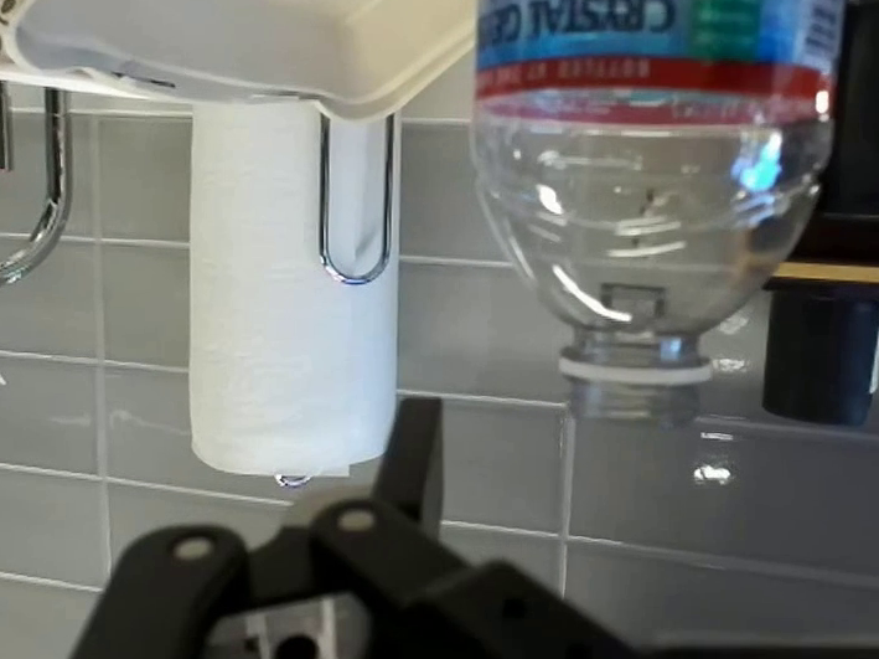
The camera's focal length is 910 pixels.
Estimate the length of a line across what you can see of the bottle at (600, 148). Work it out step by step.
Actual size ≈ 6.1 cm
Endpoints: (473, 143), (827, 157)
Apparent size = √((827 - 473)² + (157 - 143)²) = 354 px
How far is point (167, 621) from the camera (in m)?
0.095
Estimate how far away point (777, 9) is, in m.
0.138
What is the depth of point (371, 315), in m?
0.550
